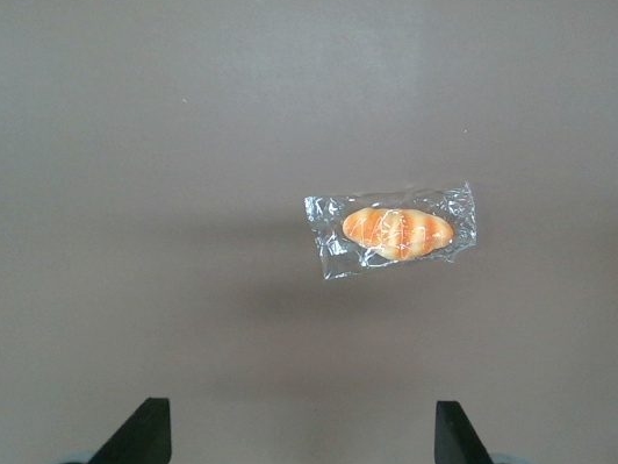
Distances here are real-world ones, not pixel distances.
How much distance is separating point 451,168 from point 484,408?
1.126ft

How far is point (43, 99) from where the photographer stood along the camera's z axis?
1.787ft

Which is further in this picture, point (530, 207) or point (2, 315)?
point (2, 315)

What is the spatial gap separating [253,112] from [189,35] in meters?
0.11

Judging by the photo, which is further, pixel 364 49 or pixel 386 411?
pixel 386 411

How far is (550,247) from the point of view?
563mm

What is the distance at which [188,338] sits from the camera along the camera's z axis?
605mm

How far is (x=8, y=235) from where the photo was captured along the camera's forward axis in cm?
58.2

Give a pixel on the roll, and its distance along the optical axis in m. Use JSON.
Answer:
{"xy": [396, 233], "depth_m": 0.530}

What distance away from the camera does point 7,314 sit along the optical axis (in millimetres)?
605

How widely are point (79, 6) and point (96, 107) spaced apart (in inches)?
4.29

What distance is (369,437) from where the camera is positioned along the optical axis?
0.63 metres

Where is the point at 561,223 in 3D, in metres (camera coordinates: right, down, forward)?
(0.322, -0.010, 0.556)

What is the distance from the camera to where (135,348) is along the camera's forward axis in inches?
24.03

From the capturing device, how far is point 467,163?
54.4cm

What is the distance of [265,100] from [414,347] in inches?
14.57

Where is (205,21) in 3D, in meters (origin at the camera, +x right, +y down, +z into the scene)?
(-0.117, -0.238, 0.520)

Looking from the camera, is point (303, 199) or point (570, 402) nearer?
point (303, 199)
